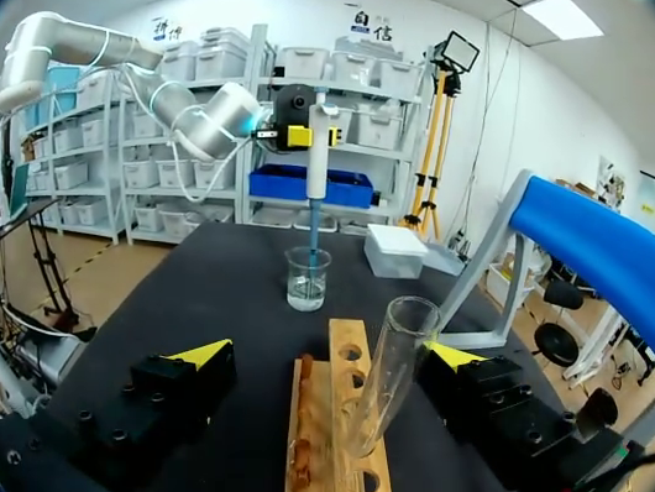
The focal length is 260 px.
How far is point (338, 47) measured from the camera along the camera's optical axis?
175.4 centimetres

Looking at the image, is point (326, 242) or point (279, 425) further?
point (326, 242)

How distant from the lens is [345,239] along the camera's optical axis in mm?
665

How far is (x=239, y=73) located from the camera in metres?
1.61

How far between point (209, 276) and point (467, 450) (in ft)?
1.57

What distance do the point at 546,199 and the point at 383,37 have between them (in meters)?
2.35

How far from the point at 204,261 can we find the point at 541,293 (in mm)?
2507

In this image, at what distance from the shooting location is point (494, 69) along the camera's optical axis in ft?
5.75

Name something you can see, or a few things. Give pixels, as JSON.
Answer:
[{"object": "glass tube", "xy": [388, 380]}]

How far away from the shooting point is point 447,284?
19.98 inches

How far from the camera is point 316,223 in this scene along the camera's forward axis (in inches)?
14.13

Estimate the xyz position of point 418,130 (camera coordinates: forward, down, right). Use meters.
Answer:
(1.550, -0.776, 0.604)

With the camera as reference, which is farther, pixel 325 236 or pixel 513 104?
pixel 513 104

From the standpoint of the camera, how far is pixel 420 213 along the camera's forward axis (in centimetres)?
200.2

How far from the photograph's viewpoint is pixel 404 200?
71.29 inches

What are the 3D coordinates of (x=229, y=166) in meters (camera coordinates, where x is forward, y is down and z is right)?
(1.789, -0.598, -0.732)

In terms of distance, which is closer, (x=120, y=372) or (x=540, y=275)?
(x=120, y=372)

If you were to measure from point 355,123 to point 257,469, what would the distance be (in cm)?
178.0
